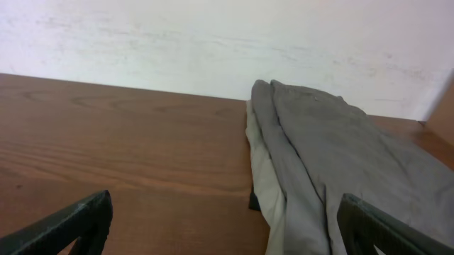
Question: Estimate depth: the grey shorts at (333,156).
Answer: 0.331 meters

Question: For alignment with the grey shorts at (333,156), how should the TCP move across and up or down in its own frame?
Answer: Right: 0.156 meters; down: 0.105 meters

